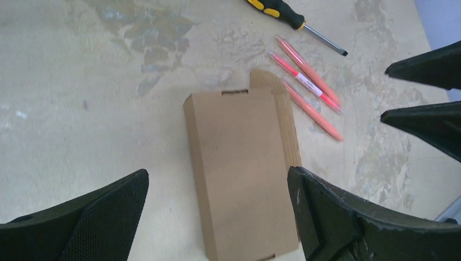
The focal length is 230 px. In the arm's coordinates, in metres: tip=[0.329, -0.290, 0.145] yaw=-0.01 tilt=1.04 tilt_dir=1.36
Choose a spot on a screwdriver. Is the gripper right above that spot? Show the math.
Screwdriver: at (295, 20)
Where the gripper would land: (187, 171)
Error right in the picture: about 0.141 m
Error up in the picture: about 0.214 m
Picture right, in the arm's axes = (cos(yaw), sin(yaw)) = (cos(-0.01), sin(-0.01)) = (1.000, -0.010)
Picture up, in the arm's axes = (-sin(yaw), cos(yaw)) = (0.010, 1.000)
Move = error right * picture right + error up * picture up = 0.141 * (1.000, -0.010) + 0.214 * (0.010, 1.000) = (0.143, 0.213) m
Goal = tip + move = (0.329, -0.290) + (0.143, 0.213) = (0.472, -0.077) m
Length of the move = sqrt(0.143^2 + 0.213^2) = 0.257 m
Lined up (within 0.02 m)? 0.257 >= 0.02, so no
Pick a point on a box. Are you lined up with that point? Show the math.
Box: at (239, 120)
Where the gripper would land: (187, 171)
Error right in the picture: about 0.042 m
Error up in the picture: about 0.051 m
Picture right, in the arm's axes = (cos(yaw), sin(yaw)) = (cos(-0.01), sin(-0.01)) = (1.000, -0.010)
Picture up, in the arm's axes = (-sin(yaw), cos(yaw)) = (0.010, 1.000)
Move = error right * picture right + error up * picture up = 0.042 * (1.000, -0.010) + 0.051 * (0.010, 1.000) = (0.043, 0.051) m
Goal = tip + move = (0.329, -0.290) + (0.043, 0.051) = (0.372, -0.239) m
Length of the move = sqrt(0.043^2 + 0.051^2) = 0.067 m
Lined up (within 0.02 m)? 0.067 >= 0.02, so no
